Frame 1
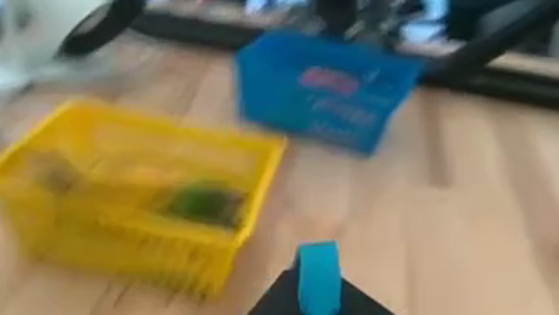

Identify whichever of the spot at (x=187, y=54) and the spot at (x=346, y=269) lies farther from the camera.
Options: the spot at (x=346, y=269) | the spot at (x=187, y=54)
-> the spot at (x=187, y=54)
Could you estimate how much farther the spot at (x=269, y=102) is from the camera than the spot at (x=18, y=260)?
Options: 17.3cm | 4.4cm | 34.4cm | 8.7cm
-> 17.3cm
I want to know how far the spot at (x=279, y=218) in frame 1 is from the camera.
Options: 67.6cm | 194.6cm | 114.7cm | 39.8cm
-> 39.8cm
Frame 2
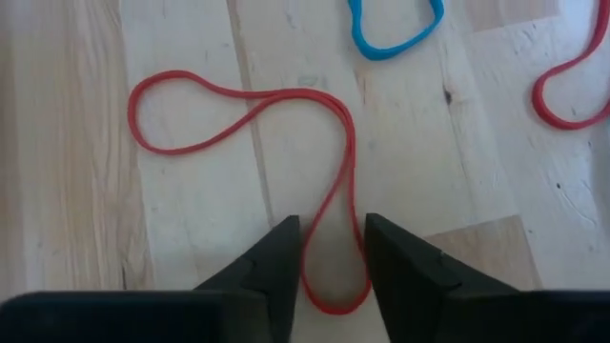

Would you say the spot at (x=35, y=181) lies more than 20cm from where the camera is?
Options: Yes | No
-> No
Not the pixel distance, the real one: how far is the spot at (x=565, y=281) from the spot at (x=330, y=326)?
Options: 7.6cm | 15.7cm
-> 7.6cm
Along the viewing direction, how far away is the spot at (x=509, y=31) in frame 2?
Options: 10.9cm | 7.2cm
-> 10.9cm
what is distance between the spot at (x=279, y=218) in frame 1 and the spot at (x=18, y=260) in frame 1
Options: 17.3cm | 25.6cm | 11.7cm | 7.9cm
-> 17.3cm
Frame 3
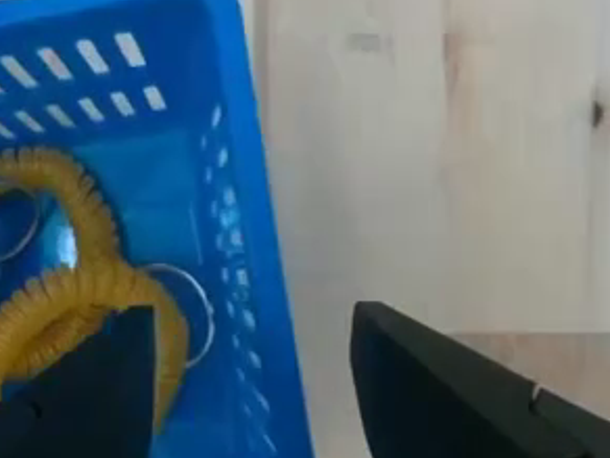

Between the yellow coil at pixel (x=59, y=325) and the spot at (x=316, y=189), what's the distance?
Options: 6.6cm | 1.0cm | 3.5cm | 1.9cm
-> 6.6cm
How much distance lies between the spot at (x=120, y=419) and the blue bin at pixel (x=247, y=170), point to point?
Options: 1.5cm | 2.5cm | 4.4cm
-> 4.4cm
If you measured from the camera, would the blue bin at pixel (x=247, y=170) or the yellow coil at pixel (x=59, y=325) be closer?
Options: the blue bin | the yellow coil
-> the blue bin
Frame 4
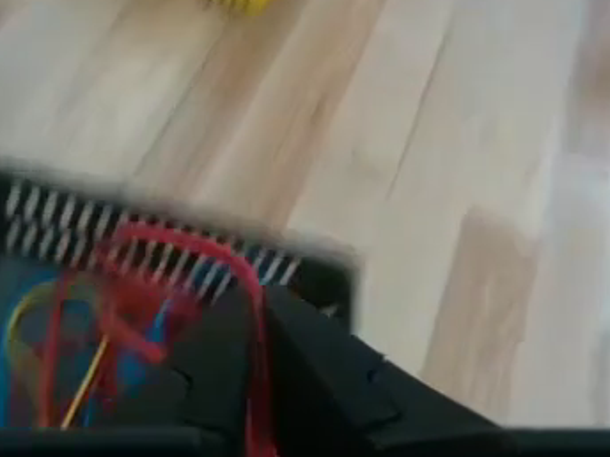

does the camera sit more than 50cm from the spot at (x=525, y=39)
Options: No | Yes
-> No
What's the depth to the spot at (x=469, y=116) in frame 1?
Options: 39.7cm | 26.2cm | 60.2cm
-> 60.2cm
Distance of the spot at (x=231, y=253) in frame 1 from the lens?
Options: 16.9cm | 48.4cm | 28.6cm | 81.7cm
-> 28.6cm
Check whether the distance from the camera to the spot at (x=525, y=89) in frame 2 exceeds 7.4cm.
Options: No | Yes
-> Yes
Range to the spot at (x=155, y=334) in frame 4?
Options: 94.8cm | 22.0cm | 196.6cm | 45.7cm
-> 22.0cm
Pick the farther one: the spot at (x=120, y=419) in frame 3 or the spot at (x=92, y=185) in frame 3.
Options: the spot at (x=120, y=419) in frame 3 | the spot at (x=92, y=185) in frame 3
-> the spot at (x=92, y=185) in frame 3
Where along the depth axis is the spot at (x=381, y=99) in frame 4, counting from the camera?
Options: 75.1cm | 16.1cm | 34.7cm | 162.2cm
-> 34.7cm
